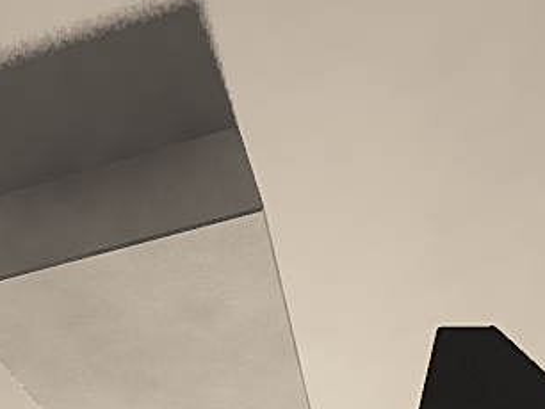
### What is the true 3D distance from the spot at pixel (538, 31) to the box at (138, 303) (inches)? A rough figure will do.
5 in

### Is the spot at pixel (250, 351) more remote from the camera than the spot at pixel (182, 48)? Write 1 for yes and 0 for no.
1

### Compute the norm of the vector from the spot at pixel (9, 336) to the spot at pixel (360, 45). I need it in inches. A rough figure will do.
5 in

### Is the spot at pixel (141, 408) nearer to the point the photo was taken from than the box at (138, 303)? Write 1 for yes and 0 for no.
0

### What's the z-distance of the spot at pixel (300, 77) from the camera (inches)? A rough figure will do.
6 in

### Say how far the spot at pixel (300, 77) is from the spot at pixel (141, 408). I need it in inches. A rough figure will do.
5 in

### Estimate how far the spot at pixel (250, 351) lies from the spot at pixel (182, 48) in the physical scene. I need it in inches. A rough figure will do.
4 in

